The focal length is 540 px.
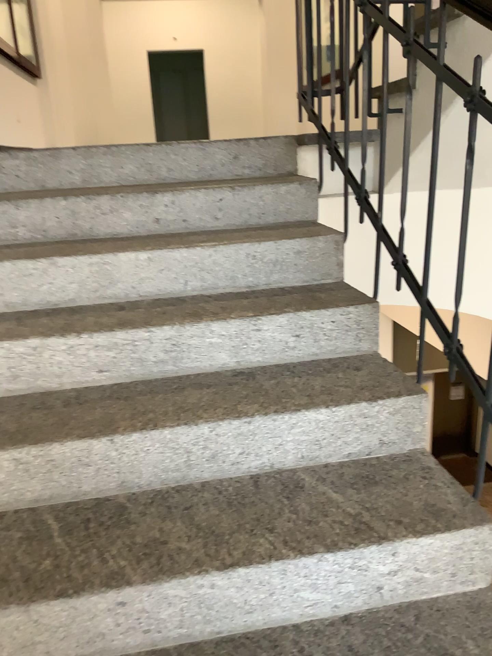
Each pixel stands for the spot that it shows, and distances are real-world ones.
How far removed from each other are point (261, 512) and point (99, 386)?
58cm

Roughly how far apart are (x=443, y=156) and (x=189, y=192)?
3.21 feet

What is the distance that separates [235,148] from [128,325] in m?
1.17

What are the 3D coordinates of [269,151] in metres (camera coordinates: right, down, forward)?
(0.10, -0.73, 2.35)

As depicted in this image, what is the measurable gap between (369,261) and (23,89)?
366 cm

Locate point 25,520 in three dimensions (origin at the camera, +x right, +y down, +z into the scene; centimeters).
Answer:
(-48, 44, 120)

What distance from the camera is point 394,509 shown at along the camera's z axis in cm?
115

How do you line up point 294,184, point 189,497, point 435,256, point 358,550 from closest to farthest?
point 358,550 → point 189,497 → point 294,184 → point 435,256

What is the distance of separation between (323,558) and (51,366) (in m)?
0.86

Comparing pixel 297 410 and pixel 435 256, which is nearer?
pixel 297 410

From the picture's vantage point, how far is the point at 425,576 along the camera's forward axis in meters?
1.12

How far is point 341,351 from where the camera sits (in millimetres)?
1602

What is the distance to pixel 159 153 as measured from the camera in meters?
2.26

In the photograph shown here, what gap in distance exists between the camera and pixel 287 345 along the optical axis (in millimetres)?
1572

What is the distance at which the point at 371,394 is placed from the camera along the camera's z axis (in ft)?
4.49

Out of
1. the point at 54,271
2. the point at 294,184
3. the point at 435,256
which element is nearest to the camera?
the point at 54,271

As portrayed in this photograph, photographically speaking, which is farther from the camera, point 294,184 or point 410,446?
point 294,184

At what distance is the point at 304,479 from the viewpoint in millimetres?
1286

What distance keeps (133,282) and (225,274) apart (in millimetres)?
298

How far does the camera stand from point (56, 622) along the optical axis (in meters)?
1.00

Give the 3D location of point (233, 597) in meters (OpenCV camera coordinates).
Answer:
(-0.02, 0.54, 1.05)

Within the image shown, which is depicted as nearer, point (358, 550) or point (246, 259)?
point (358, 550)

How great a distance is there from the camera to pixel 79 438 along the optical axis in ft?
4.02
